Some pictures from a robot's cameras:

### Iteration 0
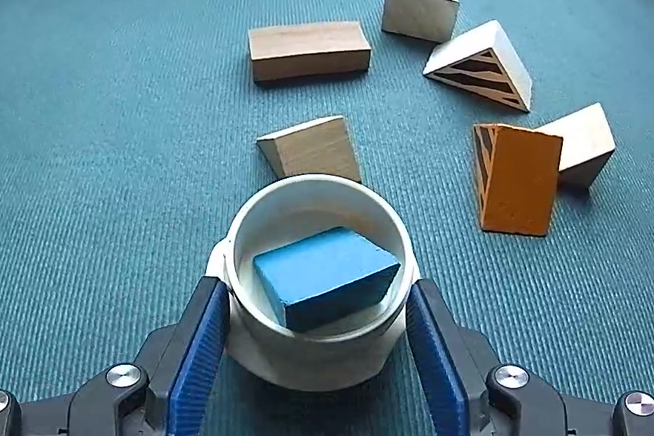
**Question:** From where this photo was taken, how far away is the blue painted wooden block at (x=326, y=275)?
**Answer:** 11.0 cm.

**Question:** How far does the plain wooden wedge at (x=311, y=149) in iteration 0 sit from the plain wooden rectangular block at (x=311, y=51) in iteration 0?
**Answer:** 6.6 cm.


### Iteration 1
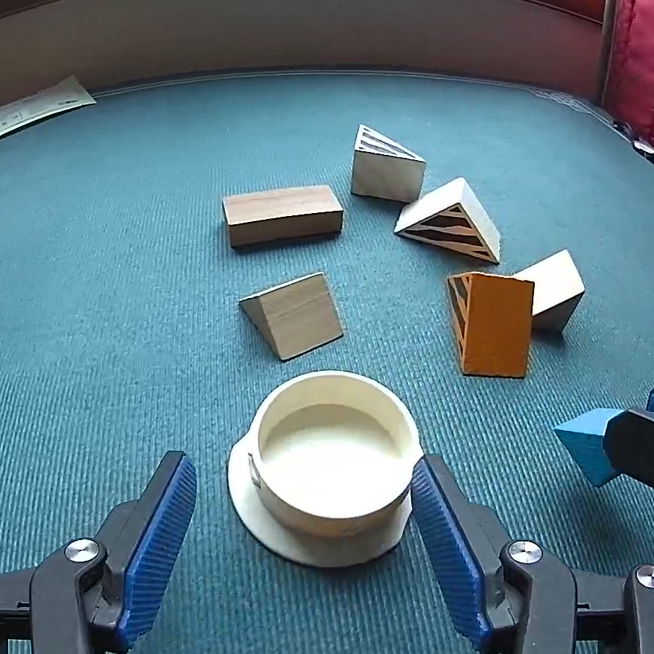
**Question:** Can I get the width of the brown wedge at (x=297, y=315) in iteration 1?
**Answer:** 3.3 cm.

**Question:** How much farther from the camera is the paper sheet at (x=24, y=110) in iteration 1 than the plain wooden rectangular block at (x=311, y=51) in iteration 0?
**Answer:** 15.7 cm.

